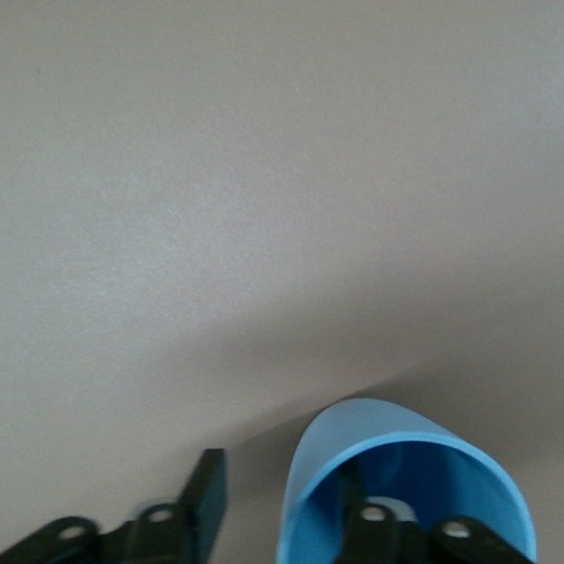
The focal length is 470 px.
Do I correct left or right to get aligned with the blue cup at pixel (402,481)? Right
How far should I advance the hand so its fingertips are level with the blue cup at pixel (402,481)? Roughly 59 mm
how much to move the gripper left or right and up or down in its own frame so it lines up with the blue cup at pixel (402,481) 55 mm right, 31 mm down
